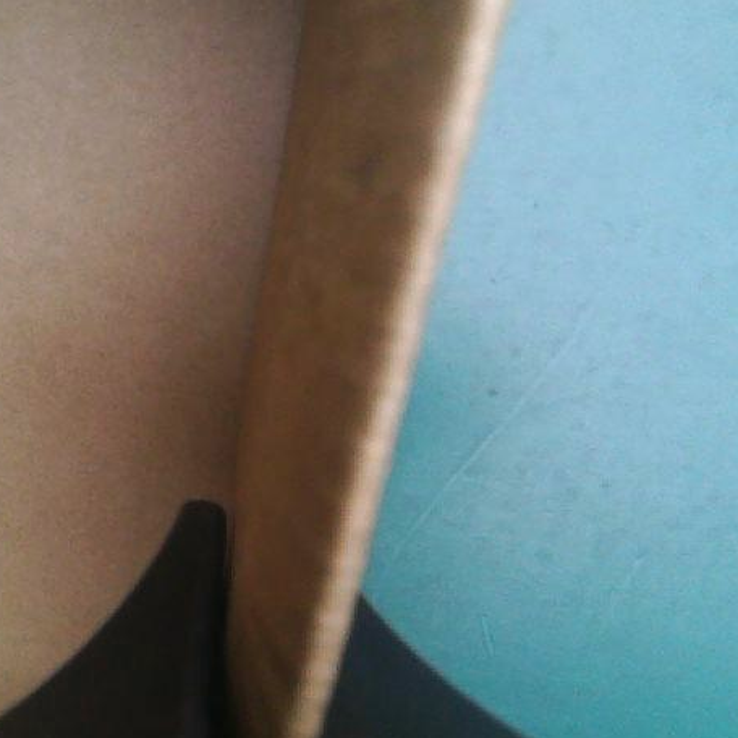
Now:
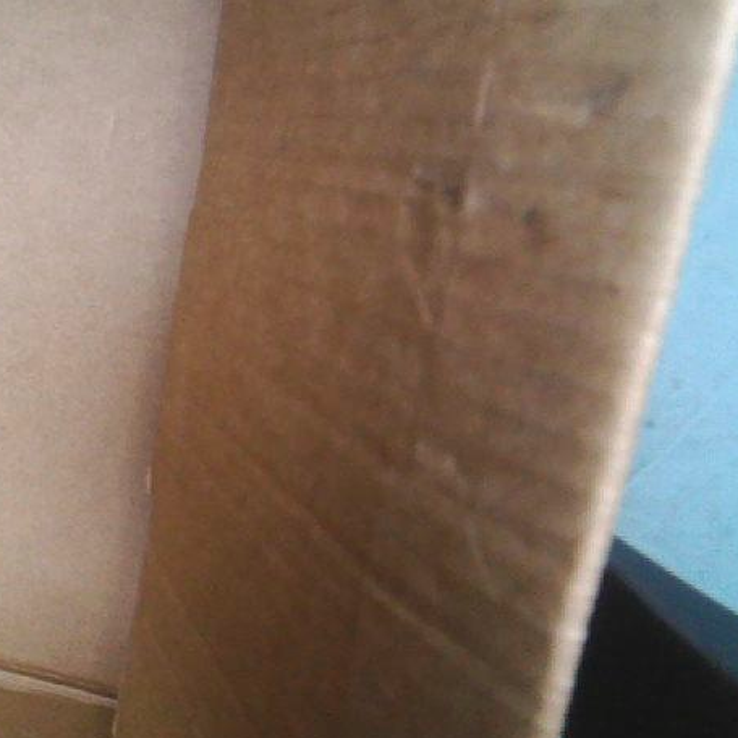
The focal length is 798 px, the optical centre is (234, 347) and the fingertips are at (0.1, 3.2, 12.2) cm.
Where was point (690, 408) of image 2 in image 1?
[531, 374]
